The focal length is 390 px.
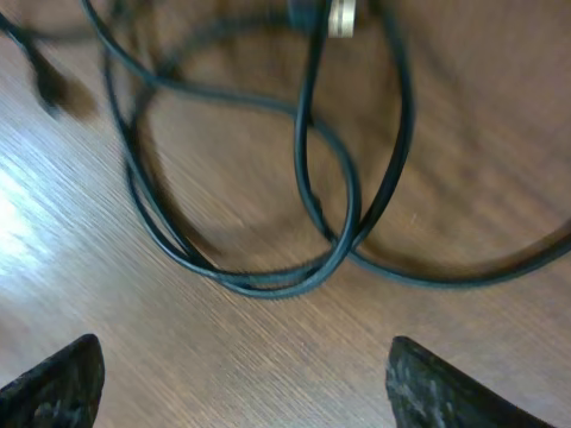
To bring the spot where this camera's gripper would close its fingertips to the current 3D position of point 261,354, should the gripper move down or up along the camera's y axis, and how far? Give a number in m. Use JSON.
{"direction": "down", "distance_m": 0.038}

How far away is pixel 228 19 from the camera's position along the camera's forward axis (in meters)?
0.207

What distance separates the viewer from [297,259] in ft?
0.648

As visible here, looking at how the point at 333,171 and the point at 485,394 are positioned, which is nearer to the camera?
the point at 485,394

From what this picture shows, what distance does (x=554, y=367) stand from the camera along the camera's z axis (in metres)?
0.180

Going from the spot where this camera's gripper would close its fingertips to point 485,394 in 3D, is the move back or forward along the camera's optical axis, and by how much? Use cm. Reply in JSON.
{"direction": "back", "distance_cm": 2.6}

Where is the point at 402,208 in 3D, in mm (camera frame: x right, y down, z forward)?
(56, -3, 191)

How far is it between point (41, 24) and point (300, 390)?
264 mm

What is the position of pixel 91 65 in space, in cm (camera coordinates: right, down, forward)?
(-11.6, -8.9, 21.9)

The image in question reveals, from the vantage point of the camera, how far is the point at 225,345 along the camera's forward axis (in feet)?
0.661

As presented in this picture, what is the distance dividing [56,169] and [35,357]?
0.376 feet

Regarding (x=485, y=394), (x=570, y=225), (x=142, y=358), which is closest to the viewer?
(x=485, y=394)

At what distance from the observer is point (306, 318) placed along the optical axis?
0.196m

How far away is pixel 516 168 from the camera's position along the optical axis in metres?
0.185

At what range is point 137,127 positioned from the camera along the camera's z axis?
0.213 meters

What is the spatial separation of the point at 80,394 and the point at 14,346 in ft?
0.632

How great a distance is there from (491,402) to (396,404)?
0.031 m

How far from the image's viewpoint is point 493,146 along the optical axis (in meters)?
0.187

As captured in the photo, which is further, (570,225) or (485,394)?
(570,225)

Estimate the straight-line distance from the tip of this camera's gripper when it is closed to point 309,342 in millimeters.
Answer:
107

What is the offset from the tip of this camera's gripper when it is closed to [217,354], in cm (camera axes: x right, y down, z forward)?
(-2.6, 4.0, 10.8)

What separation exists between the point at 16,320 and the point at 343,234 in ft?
0.667

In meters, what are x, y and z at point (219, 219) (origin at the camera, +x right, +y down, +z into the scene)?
(-0.035, 0.003, 0.204)

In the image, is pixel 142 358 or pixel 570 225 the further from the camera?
pixel 142 358

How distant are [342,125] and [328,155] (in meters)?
0.016

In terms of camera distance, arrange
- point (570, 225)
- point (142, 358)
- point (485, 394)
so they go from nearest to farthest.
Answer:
point (485, 394) < point (570, 225) < point (142, 358)

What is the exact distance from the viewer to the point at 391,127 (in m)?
0.193
